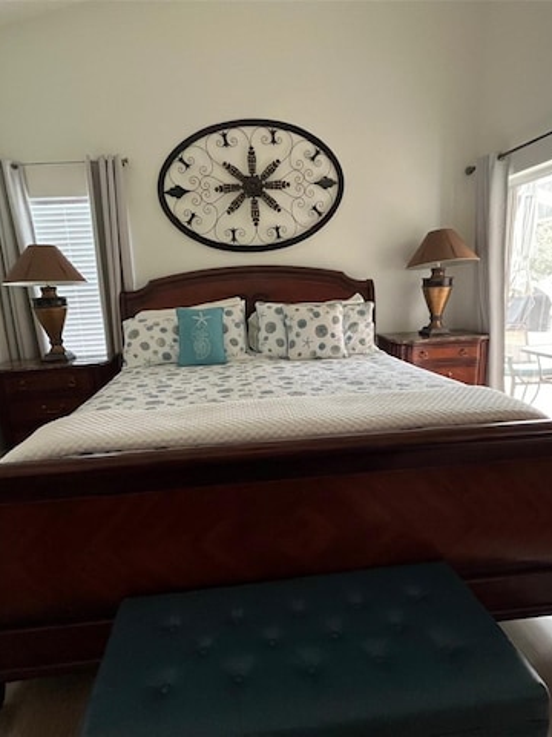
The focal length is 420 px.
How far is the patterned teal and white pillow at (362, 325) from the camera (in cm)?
291.8
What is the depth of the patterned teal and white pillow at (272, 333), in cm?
289.3
